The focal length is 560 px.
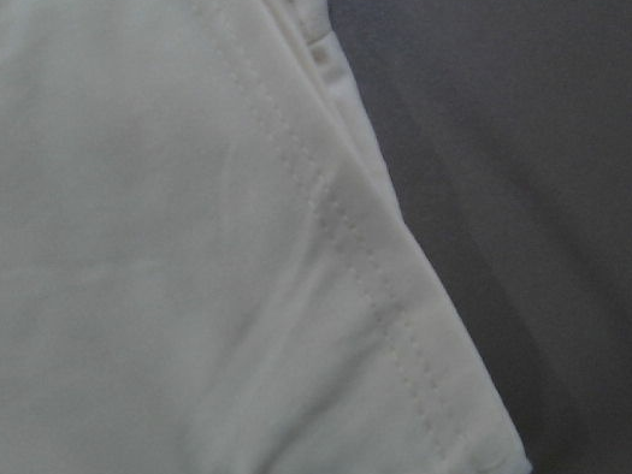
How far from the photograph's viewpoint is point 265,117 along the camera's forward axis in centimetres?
15.1

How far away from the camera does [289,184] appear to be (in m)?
0.149

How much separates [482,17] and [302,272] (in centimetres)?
8.6

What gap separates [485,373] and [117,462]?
0.097m

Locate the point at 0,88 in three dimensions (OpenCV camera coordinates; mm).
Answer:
(-86, -40, 155)

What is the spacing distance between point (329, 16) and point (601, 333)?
0.113 metres

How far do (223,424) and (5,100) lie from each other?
4.13 inches

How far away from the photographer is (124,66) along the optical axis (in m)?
0.154

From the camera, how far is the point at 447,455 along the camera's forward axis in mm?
135

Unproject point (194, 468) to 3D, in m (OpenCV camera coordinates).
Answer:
(-0.031, 0.059, 0.143)

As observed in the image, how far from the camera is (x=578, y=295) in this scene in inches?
5.70

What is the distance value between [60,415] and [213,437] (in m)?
0.040

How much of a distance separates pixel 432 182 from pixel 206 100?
0.065 m

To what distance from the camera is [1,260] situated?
151mm

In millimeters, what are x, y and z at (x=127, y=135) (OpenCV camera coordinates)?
(-51, -27, 153)

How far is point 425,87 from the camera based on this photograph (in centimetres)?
15.2

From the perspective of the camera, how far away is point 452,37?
15.2 cm

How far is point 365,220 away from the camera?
0.481 ft
